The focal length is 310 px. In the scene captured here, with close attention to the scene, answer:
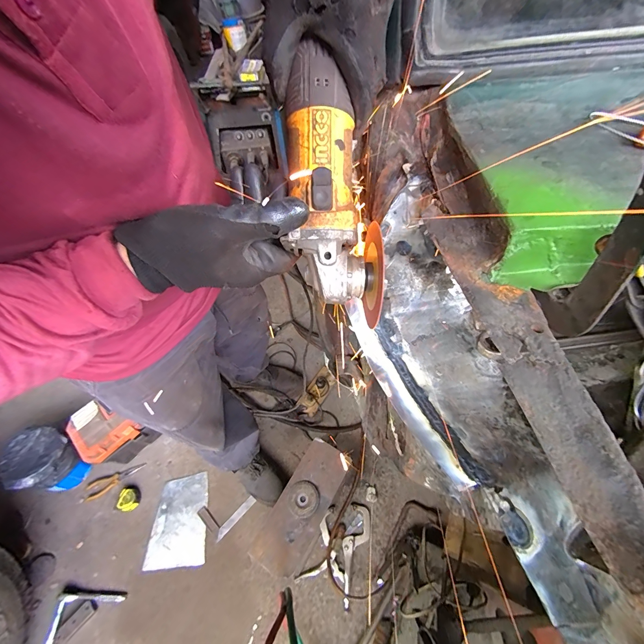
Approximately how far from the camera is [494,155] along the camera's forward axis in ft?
0.777

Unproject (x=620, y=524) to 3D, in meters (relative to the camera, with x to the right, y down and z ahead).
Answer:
(0.133, 0.090, 0.139)

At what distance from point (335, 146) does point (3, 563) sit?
1.316 meters

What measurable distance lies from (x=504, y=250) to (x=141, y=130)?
0.873 feet

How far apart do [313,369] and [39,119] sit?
1.187 m

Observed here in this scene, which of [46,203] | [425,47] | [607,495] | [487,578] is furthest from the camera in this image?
[487,578]

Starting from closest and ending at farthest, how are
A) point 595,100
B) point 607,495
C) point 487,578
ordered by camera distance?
point 607,495, point 595,100, point 487,578

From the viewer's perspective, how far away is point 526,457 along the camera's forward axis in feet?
0.733

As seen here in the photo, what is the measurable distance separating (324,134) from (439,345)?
0.732ft

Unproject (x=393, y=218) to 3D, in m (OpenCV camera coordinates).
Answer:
(0.069, -0.099, 0.301)

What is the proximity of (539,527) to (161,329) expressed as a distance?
1.613 ft

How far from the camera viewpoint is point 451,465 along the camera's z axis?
22.0cm

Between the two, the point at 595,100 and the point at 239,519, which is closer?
the point at 595,100

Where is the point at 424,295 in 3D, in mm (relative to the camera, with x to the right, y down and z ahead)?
(113, -29, 346)

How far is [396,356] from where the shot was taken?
0.319 m

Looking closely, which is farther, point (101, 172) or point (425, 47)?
point (425, 47)

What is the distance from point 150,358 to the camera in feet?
1.610

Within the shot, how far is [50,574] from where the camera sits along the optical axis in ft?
3.311

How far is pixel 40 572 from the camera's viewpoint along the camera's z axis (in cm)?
101.3

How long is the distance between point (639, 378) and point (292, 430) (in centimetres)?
108.4

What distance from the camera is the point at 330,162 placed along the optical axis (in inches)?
10.44

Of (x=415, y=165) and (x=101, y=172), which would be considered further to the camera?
(x=415, y=165)

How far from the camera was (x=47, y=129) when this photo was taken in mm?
181
